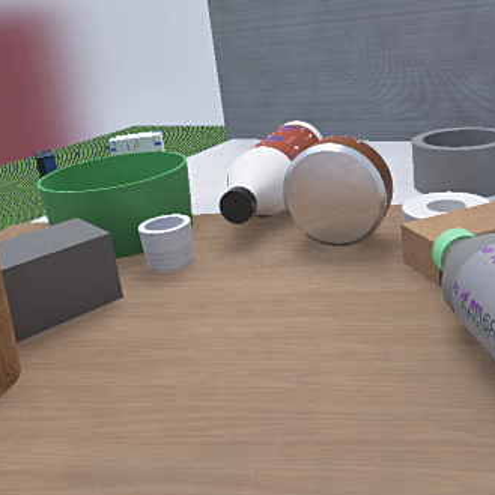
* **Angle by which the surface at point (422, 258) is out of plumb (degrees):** 0 degrees
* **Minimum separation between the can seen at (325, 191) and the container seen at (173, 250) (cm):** 7.7 centimeters
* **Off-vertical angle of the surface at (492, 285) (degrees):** 46 degrees
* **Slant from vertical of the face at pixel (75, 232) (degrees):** 90 degrees
